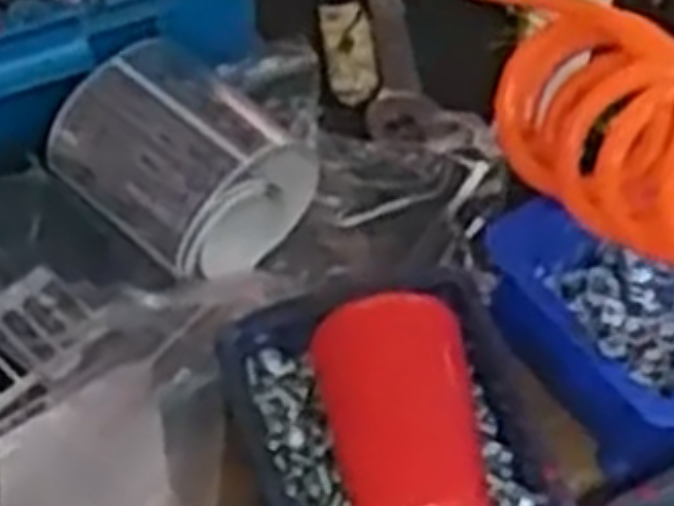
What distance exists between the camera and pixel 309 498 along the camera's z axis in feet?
1.763

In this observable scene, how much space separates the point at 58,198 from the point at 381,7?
0.586 ft

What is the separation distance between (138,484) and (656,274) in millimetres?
210

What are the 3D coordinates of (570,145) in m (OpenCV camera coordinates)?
(0.080, -0.037, 0.563)

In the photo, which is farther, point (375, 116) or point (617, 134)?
point (375, 116)

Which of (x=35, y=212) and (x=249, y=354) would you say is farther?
(x=35, y=212)

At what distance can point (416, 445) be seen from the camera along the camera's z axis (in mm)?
497

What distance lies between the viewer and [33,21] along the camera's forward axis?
601 mm

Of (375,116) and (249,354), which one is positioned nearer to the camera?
(249,354)

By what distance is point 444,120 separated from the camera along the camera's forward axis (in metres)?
0.648

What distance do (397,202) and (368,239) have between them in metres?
0.018

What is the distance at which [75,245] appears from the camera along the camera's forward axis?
618mm

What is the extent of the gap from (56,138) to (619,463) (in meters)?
0.242

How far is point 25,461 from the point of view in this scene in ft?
1.921

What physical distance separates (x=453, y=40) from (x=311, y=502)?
260mm

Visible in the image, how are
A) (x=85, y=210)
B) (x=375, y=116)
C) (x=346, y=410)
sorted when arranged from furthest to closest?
1. (x=375, y=116)
2. (x=85, y=210)
3. (x=346, y=410)

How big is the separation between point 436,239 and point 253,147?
84 mm

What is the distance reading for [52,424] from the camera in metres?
0.587

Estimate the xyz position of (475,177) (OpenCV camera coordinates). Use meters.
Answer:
(0.053, -0.029, 0.620)

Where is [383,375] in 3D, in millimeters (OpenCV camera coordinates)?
(15, 39, 508)

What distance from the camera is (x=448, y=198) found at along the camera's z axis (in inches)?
24.47

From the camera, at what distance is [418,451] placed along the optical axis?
0.496m

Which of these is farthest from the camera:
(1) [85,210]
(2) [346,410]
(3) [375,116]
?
(3) [375,116]
